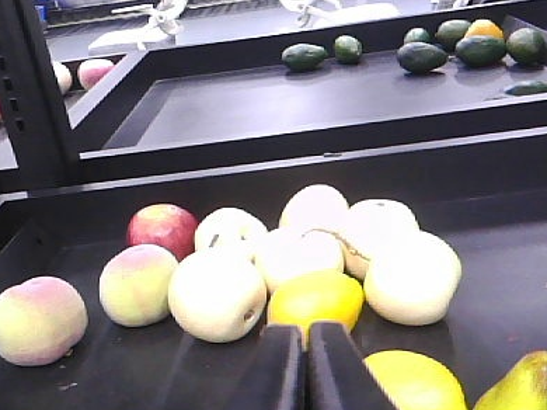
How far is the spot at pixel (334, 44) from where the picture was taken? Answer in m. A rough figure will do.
approx. 1.50m
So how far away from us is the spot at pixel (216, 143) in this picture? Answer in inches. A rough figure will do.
approx. 36in
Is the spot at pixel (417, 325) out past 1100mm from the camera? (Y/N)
N
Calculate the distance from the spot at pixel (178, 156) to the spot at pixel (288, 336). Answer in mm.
approx. 821mm
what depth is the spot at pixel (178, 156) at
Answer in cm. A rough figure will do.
approx. 92cm
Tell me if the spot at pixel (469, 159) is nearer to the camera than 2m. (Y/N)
Y
